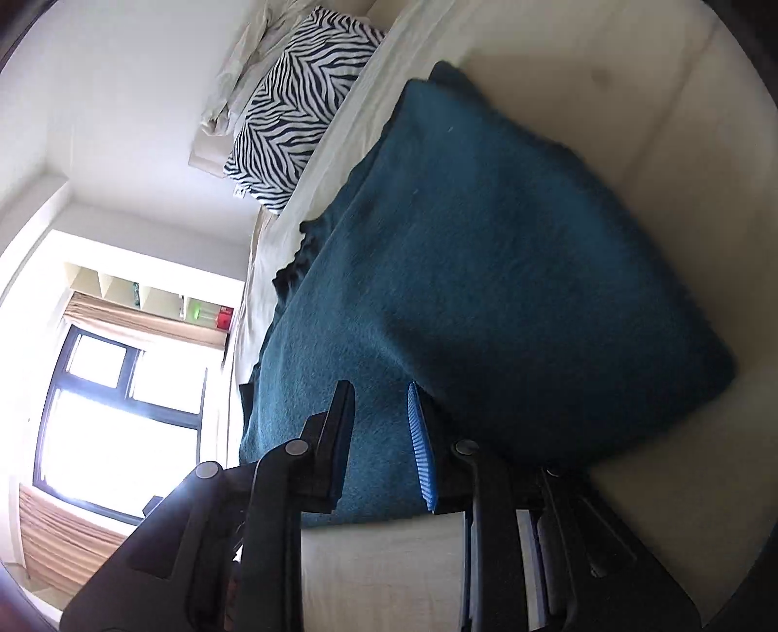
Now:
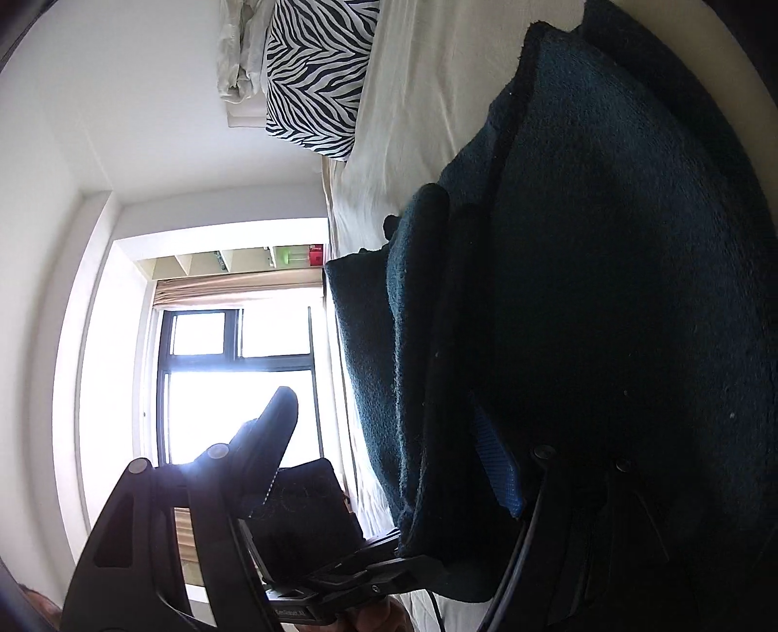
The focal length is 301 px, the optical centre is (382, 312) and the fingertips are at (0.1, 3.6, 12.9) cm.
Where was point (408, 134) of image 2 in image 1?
[333, 178]
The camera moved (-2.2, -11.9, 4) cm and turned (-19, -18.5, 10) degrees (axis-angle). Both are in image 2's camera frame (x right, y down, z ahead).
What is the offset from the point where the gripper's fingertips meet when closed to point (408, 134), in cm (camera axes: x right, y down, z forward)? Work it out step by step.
Same point in image 1: (333, 178)
Lens distortion: large, but it has little effect on this depth
With the camera's turn undone = (333, 178) rotated by (19, 18.5, -10) degrees = (394, 40)
Shift in y = 40 - 134 = -94 px
Pixels from centre = 40 - 312 = -272 px
Depth = (focal length * move down - pixels from centre * move ahead) / shift = (301 * (-11.9) - (-272) * 4) / (-94) = (-3581.9 - (-1088)) / (-94) = -2493.9 / (-94) = 26.5 cm
Right of the camera: about 2.6 cm
Down from the camera: about -17.9 cm
From the fingertips = (right, down, depth) - fingertips = (2.6, -17.9, 26.5) - (0.1, 3.6, 12.9) = (2.5, -21.5, 13.6) cm
Is that point where the fingertips would close? no
